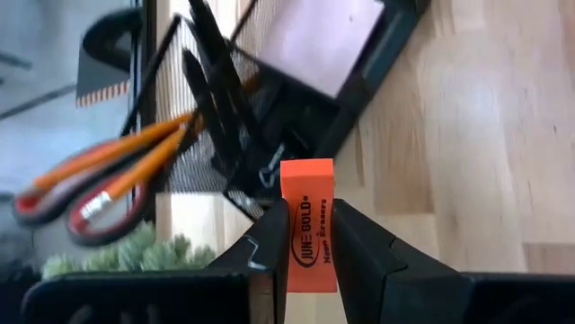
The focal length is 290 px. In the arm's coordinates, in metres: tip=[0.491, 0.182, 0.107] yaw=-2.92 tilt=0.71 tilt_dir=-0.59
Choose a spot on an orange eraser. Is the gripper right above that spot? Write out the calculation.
Orange eraser: at (308, 220)
Where the gripper would land: (316, 215)
Offset right in the picture ~ 0.002 m
Offset up in the picture ~ -0.001 m
Picture right, in the arm's axes = (cos(yaw), sin(yaw)) = (cos(-2.92), sin(-2.92)) = (-0.976, -0.220)
Picture up, in the arm's axes = (-sin(yaw), cos(yaw)) = (0.220, -0.976)
Move = offset right * picture right + offset up * picture up = 0.002 * (-0.976, -0.220) + (-0.001) * (0.220, -0.976) = (-0.002, 0.001) m
Goal = tip + move = (0.491, 0.182) + (-0.002, 0.001) = (0.489, 0.183) m
Length of the move = sqrt((-0.002)**2 + 0.001**2) = 0.002 m
Lined up (within 0.02 m)? 0.002 < 0.02, so yes
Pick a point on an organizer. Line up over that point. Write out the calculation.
Organizer: at (296, 135)
Where the gripper would land: (316, 215)
Offset right in the picture ~ -0.057 m
Offset up in the picture ~ 0.057 m
Picture right, in the arm's axes = (cos(yaw), sin(yaw)) = (cos(-2.92), sin(-2.92)) = (-0.976, -0.220)
Picture up, in the arm's axes = (-sin(yaw), cos(yaw)) = (0.220, -0.976)
Move = offset right * picture right + offset up * picture up = -0.057 * (-0.976, -0.220) + 0.057 * (0.220, -0.976) = (0.068, -0.043) m
Goal = tip + move = (0.491, 0.182) + (0.068, -0.043) = (0.559, 0.139) m
Length of the move = sqrt(0.068**2 + (-0.043)**2) = 0.080 m
Lined up already (within 0.02 m)? 0.080 >= 0.02, so no
